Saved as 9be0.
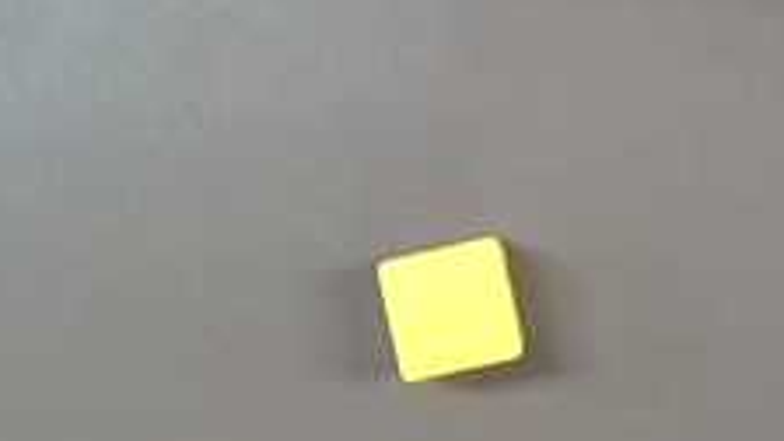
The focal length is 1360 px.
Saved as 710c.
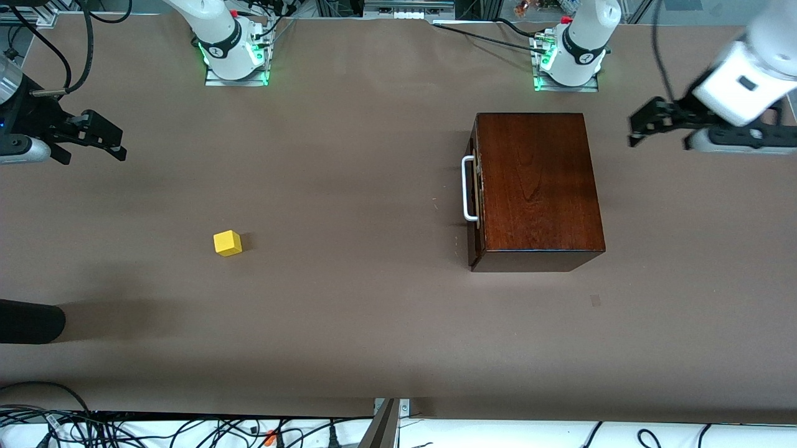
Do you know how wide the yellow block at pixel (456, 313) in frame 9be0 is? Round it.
6 centimeters.

